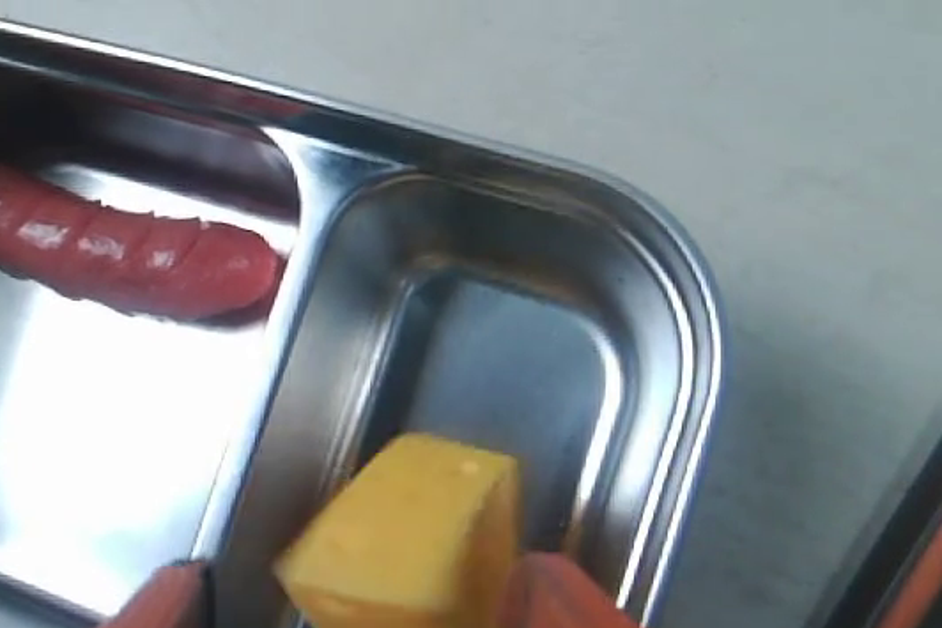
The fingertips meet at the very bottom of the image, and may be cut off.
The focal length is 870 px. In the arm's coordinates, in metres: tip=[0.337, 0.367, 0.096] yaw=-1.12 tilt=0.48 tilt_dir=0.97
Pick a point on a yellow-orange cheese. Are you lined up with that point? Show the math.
Yellow-orange cheese: pixel (397, 574)
Spot straight below the gripper: (413, 581)
Error right in the picture ≈ -0.004 m
Error up in the picture ≈ 0.000 m
Picture right, in the arm's axes = (cos(yaw), sin(yaw)) = (cos(-1.12), sin(-1.12)) = (0.436, -0.900)
Picture up, in the arm's axes = (-sin(yaw), cos(yaw)) = (0.900, 0.436)
Move = error right · picture right + error up · picture up = -0.004 · (0.436, -0.900) + 0.000 · (0.900, 0.436) = (-0.002, 0.004) m
Goal = tip + move = (0.337, 0.367) + (-0.002, 0.004) = (0.335, 0.371) m
Length of the move = √((-0.002)² + 0.004²) = 0.004 m
Lined up (within 0.02 m)? 0.004 < 0.02, so yes
